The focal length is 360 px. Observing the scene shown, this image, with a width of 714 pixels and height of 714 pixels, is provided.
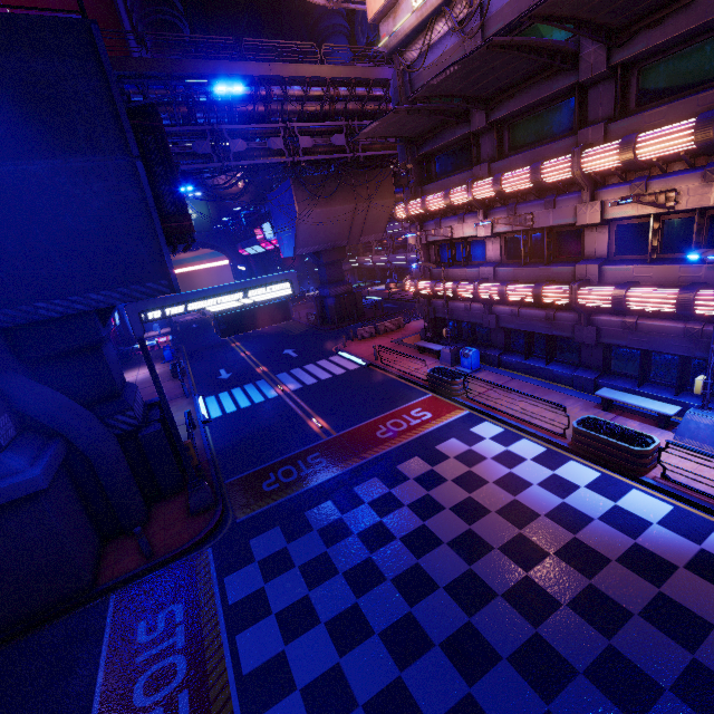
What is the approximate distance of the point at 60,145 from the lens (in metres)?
7.95

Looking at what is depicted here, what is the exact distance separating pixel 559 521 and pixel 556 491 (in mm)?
1217

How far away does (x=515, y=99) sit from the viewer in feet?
47.5

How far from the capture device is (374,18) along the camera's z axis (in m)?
17.8

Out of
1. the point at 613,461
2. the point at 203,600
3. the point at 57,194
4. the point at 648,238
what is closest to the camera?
the point at 57,194

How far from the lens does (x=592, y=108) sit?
41.4 ft

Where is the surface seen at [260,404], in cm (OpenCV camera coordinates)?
(-564, 277, 2088)

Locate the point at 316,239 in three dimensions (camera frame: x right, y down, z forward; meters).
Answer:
(-3.86, -11.15, 33.81)

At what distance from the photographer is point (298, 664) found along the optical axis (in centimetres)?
746

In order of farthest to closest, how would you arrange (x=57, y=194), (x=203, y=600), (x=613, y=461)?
(x=613, y=461)
(x=203, y=600)
(x=57, y=194)

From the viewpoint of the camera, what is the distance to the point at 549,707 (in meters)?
6.14

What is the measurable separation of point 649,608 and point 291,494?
9897mm

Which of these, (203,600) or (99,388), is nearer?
(203,600)

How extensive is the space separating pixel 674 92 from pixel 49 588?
22876 millimetres

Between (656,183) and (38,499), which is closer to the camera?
(38,499)

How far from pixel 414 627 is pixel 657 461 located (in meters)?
8.27

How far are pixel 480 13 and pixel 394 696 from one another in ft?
73.2

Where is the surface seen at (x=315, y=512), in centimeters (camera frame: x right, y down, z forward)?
(-136, 507, 1162)

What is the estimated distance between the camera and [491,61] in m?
11.9

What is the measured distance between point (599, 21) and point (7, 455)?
19933mm

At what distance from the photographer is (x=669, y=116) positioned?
34.9 ft

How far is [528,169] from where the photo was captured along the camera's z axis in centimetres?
1406

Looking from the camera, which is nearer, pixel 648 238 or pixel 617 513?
pixel 617 513
